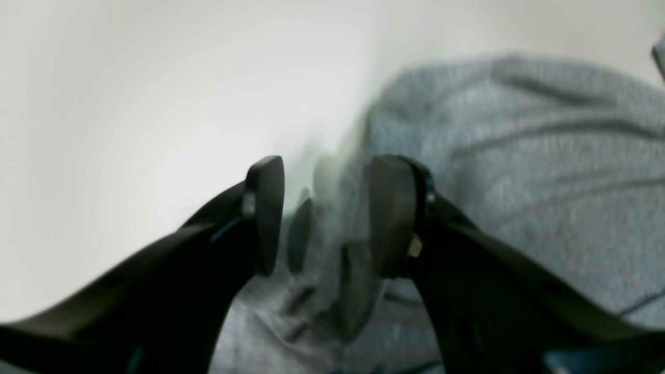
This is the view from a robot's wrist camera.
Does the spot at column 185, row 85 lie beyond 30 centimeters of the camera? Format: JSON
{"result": false}
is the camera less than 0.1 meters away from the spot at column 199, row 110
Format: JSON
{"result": false}
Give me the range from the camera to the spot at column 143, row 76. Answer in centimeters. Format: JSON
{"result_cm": 19.0}
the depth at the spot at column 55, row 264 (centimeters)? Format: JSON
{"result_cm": 16.4}
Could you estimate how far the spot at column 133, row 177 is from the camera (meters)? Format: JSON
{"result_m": 0.179}
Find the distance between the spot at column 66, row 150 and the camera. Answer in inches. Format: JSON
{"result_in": 6.9}
